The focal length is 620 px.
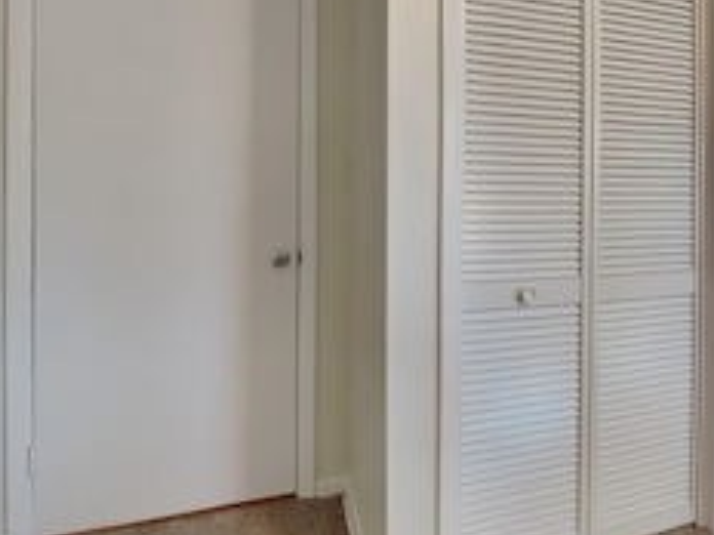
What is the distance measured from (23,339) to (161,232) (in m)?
0.48

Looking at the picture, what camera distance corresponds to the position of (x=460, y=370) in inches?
63.0

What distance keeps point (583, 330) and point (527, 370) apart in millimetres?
204

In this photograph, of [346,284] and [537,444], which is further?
[346,284]

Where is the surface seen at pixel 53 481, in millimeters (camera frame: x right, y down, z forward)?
(-866, 613, 2206)

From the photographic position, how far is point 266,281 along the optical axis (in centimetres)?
225

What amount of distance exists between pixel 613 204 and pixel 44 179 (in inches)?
67.6

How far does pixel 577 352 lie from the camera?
5.75 ft

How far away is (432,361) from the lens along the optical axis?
1584 millimetres

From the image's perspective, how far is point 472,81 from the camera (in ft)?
5.13

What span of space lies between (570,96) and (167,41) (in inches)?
51.2

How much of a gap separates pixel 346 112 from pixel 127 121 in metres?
0.70

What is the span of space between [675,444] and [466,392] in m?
0.77

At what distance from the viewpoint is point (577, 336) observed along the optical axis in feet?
5.73

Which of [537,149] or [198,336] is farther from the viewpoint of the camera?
[198,336]

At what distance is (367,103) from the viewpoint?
1697 mm

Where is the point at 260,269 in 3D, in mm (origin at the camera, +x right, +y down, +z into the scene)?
(-288, -23, 2244)

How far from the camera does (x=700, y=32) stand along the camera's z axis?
5.59 ft

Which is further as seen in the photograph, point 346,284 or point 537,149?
point 346,284

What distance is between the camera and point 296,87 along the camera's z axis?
2.17 metres

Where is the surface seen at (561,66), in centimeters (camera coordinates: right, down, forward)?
(60, -58, 161)
